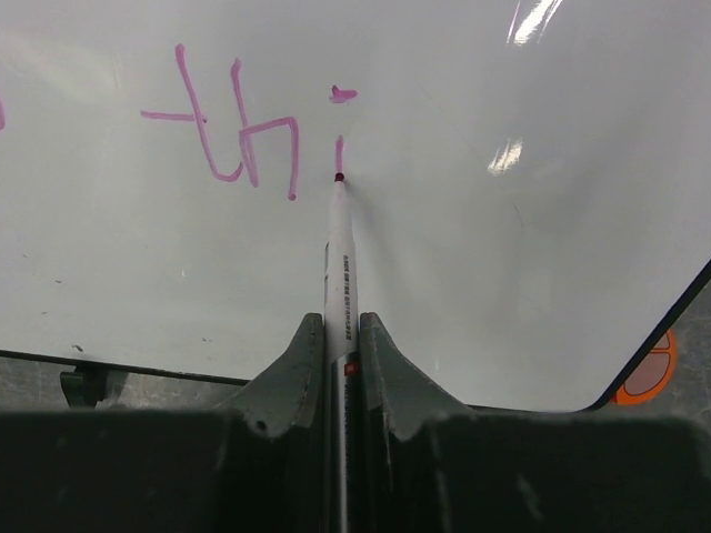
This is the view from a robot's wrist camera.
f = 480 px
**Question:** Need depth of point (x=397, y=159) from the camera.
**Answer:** 177 mm.

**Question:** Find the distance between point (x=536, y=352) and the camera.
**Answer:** 246 mm.

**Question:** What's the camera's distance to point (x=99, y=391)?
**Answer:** 280 mm.

